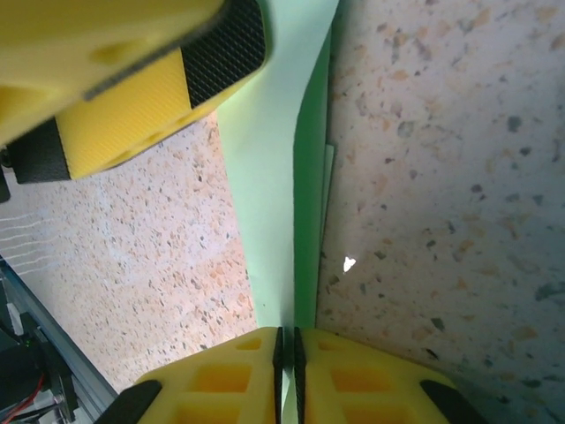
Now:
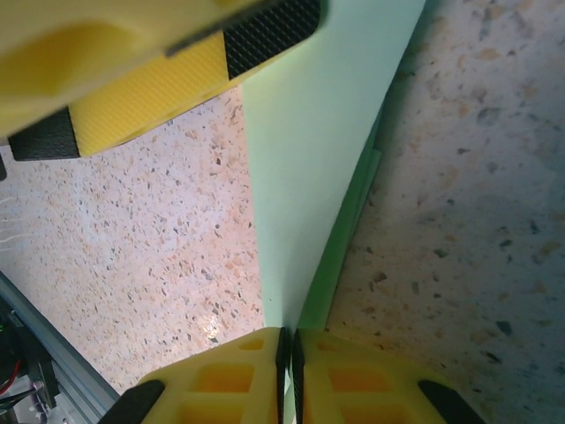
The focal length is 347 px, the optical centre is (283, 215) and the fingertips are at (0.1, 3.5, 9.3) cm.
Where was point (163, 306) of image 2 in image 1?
[162, 316]
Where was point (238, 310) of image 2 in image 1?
[222, 317]
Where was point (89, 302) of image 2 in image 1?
[101, 315]
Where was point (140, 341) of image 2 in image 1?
[144, 351]
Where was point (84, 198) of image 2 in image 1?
[95, 216]
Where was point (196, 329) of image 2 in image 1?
[189, 337]
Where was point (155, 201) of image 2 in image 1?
[152, 217]
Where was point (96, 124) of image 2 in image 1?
[85, 150]
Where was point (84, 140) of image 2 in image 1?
[74, 164]
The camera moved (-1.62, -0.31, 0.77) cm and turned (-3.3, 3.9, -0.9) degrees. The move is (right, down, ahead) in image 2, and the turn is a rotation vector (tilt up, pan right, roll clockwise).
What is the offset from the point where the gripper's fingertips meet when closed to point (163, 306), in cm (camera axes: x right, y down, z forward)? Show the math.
Same point in image 1: (162, 316)
Lens distortion: small
Corrected for the turn = (162, 316) rotated by (3.3, -3.9, 0.9) degrees = (135, 295)
Disparity in x = 135 - 163 = -28 px
Pixels from centre = 135 - 283 = -148 px
Depth = (focal length * move right - pixels from centre * move ahead) / disparity = (347 * (-1.62) - (-148) * 0.77) / (-28) = (-562.14 - (-113.96)) / (-28) = -448.18 / (-28) = 16.0 cm
Right of the camera = (x - centre x) * depth / focal length = (163 - 283) * 16.0 / 347 = -5.5 cm
Down from the camera = (y - centre y) * depth / focal length = (306 - 215) * 16.0 / 347 = 4.2 cm
From the fingertips = (right, down, depth) - fingertips = (-5.5, 4.2, 16.0) - (0.1, 3.5, 9.3) = (-5.6, 0.7, 6.7) cm
Between the fingers? no
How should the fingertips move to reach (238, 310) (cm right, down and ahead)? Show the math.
Same point in image 1: (222, 317)
Lens distortion: small
Corrected for the turn = (222, 317) rotated by (3.3, -3.9, 0.9) degrees = (197, 296)
Disparity in x = 197 - 238 = -41 px
Pixels from centre = 197 - 283 = -86 px
Depth = (focal length * move right - pixels from centre * move ahead) / disparity = (347 * (-1.62) - (-86) * 0.77) / (-41) = (-562.14 - (-66.22)) / (-41) = -495.92 / (-41) = 12.1 cm
Right of the camera = (x - centre x) * depth / focal length = (238 - 283) * 12.1 / 347 = -1.6 cm
Down from the camera = (y - centre y) * depth / focal length = (310 - 215) * 12.1 / 347 = 3.3 cm
From the fingertips = (right, down, depth) - fingertips = (-1.6, 3.3, 12.1) - (0.1, 3.5, 9.3) = (-1.7, -0.2, 2.8) cm
Between the fingers? no
